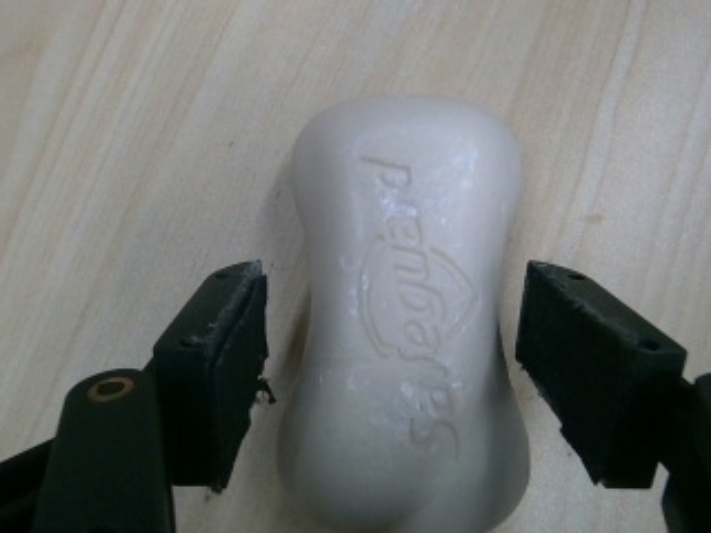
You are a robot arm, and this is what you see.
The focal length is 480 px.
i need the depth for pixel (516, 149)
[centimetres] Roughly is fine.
11
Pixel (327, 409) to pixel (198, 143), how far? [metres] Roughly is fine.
0.08
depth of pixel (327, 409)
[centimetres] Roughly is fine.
9
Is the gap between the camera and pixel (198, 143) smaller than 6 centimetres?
no
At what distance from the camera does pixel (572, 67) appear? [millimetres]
132
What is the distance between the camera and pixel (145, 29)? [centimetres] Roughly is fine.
14
